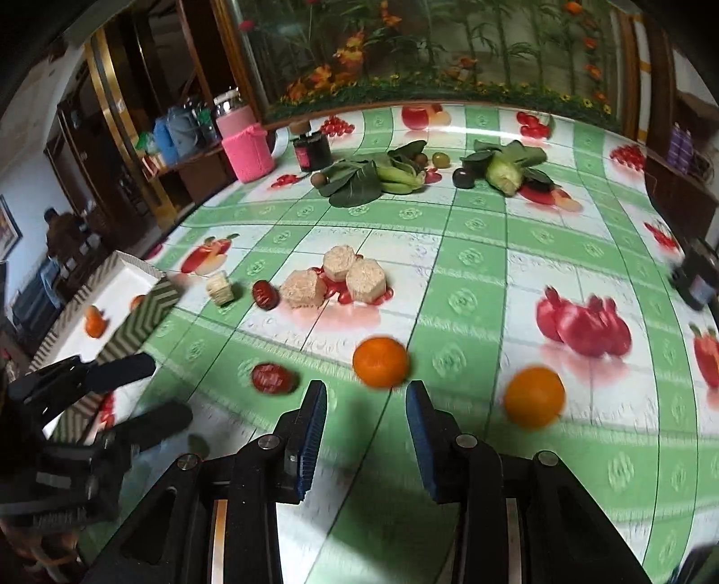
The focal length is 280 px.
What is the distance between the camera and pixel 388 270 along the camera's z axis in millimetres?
218

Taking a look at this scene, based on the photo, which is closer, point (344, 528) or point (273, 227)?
point (344, 528)

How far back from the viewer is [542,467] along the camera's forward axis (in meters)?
0.059

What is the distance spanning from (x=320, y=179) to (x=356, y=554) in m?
0.390

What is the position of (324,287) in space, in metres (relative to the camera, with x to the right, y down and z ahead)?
(-0.028, -0.024, 0.207)

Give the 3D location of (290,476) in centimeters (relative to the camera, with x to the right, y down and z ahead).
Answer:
(-2.0, 4.5, 6.9)

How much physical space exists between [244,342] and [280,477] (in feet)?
0.497

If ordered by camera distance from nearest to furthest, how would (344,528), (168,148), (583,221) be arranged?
(344,528) → (583,221) → (168,148)

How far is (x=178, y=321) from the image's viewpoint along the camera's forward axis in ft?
0.768

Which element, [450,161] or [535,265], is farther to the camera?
[450,161]

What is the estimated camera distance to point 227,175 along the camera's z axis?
48.66 inches

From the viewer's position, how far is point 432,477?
0.068 m

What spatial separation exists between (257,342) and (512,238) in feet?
0.774

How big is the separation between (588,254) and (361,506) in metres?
0.275

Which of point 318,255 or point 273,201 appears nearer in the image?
point 318,255

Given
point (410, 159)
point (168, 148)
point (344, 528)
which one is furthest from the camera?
point (168, 148)

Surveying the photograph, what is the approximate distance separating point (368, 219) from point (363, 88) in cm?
113.0

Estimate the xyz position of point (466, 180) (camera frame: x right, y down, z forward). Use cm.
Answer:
(12.4, -16.4, 28.1)

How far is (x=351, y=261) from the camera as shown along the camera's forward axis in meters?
0.206

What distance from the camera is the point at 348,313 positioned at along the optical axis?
0.199m

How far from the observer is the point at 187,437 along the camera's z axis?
153 millimetres

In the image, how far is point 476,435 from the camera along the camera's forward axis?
13.0 centimetres

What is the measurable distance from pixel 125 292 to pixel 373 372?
37.8cm
